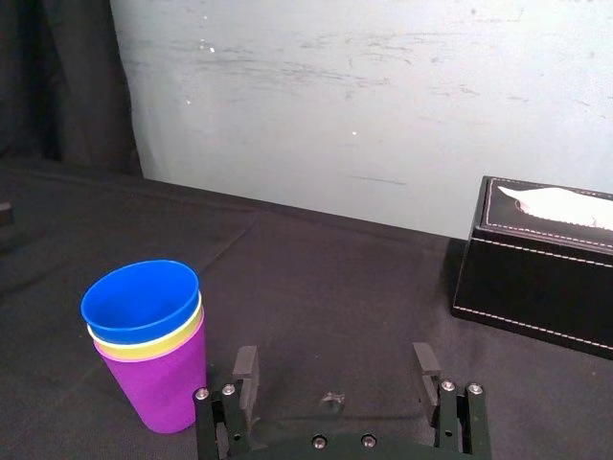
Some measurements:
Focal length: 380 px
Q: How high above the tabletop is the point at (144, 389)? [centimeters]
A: around 5.8 centimeters
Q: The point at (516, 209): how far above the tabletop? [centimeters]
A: around 9.7 centimeters
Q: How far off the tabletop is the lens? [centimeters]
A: around 24.3 centimeters
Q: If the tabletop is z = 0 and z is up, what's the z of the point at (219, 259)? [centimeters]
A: around 0.0 centimeters
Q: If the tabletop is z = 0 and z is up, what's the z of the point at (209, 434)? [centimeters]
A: around 12.6 centimeters
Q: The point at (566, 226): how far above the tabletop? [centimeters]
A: around 9.6 centimeters
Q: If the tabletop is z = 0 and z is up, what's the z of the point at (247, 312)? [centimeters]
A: around 0.0 centimeters
